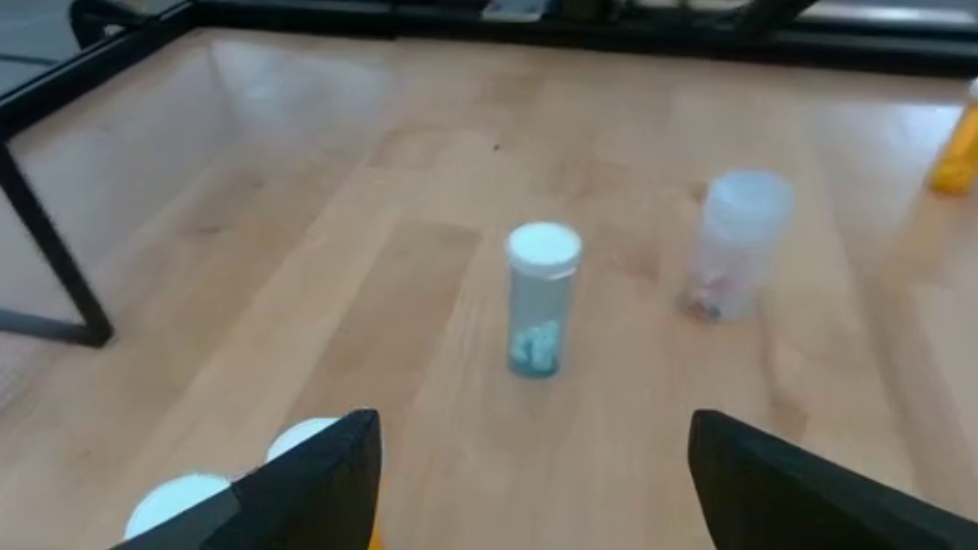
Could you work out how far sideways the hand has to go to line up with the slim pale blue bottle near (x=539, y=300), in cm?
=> 1.3 centimetres to the right.
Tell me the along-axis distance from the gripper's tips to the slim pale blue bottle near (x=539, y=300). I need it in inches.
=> Something like 4.7 inches.
